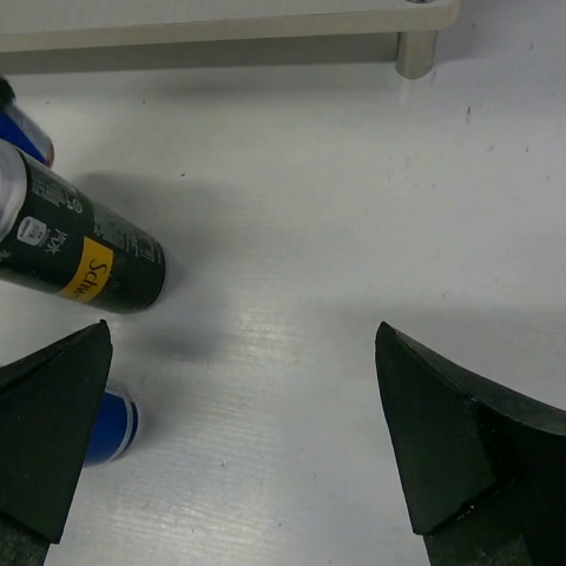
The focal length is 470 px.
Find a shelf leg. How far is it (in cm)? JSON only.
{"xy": [416, 46], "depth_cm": 28.5}
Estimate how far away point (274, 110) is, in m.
0.329
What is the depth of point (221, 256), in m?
0.307
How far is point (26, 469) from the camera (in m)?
0.098
